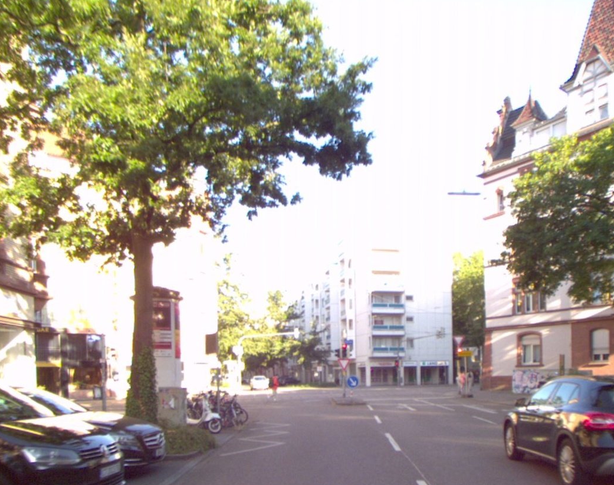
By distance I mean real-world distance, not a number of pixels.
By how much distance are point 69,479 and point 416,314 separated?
221 ft

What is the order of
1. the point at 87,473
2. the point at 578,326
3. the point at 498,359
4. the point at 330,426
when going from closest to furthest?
1. the point at 87,473
2. the point at 330,426
3. the point at 578,326
4. the point at 498,359

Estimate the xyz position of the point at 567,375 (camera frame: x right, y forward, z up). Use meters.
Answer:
(15.75, 30.80, -7.79)

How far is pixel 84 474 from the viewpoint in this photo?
5659 millimetres

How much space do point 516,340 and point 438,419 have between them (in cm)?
2383

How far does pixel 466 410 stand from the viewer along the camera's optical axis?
2247 cm

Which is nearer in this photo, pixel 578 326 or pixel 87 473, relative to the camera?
pixel 87 473

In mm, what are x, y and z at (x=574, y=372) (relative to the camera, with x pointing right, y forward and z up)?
(16303, 31006, -7607)

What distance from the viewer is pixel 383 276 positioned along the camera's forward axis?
2787 inches

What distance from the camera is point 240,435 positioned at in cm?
1481

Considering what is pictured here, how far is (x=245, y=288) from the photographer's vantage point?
80065mm

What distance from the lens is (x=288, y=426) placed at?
56.2 ft

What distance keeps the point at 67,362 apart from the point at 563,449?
3998cm

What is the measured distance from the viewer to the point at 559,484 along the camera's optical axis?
6.50 meters

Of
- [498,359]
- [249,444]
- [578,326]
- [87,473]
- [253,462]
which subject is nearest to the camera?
[87,473]

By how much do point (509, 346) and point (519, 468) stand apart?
33293mm

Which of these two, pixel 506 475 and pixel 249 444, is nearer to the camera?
pixel 506 475

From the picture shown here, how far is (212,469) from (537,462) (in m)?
5.68

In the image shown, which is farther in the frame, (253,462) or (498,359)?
(498,359)

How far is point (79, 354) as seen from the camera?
4098 centimetres

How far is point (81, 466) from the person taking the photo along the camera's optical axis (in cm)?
567

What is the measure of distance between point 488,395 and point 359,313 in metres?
38.1

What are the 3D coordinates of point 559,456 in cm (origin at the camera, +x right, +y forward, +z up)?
(346, 670, -283)
